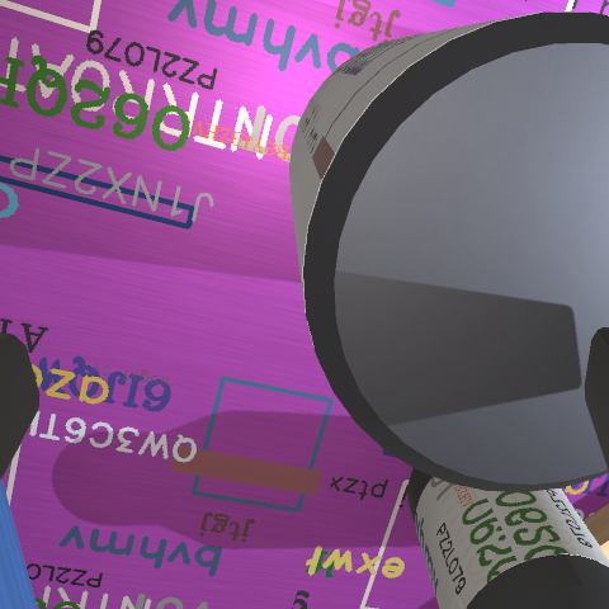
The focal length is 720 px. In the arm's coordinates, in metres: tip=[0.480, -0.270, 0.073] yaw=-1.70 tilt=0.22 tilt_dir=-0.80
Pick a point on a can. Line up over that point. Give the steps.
Can: at (523, 234)
Spot straight below the gripper: (294, 215)
Offset right in the image ≈ 0.030 m
Offset up in the image ≈ 0.018 m (measured parallel to the ground, though from here the point appears below the landing spot)
Image right, in the arm's axes = (cos(yaw), sin(yaw)) = (cos(-1.70), sin(-1.70)) = (-0.129, -0.992)
Image up, in the arm's axes = (-sin(yaw), cos(yaw)) = (0.992, -0.129)
Move = offset right × image right + offset up × image up = 0.030 × (-0.129, -0.992) + 0.018 × (0.992, -0.129) = (0.014, -0.032) m
New position = tip + move = (0.480, -0.270) + (0.014, -0.032) = (0.494, -0.302) m
Distance to move = √(0.014² + (-0.032)²) = 0.035 m
Lined up before the move (within 0.02 m)? 0.035 ≥ 0.02, so no
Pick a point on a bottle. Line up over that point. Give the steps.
Bottle: at (510, 550)
Spot straight below the gripper: (294, 215)
Offset right in the image ≈ 0.048 m
Offset up in the image ≈ -0.073 m
Image right, in the arm's axes = (cos(yaw), sin(yaw)) = (cos(-1.70), sin(-1.70)) = (-0.129, -0.992)
Image up, in the arm's axes = (-sin(yaw), cos(yaw)) = (0.992, -0.129)
Move = offset right × image right + offset up × image up = 0.048 × (-0.129, -0.992) + (-0.073) × (0.992, -0.129) = (-0.079, -0.038) m
New position = tip + move = (0.480, -0.270) + (-0.079, -0.038) = (0.401, -0.308) m
Distance to move = √((-0.079)² + (-0.038)²) = 0.088 m
Lined up before the move (within 0.02 m)? 0.088 ≥ 0.02, so no
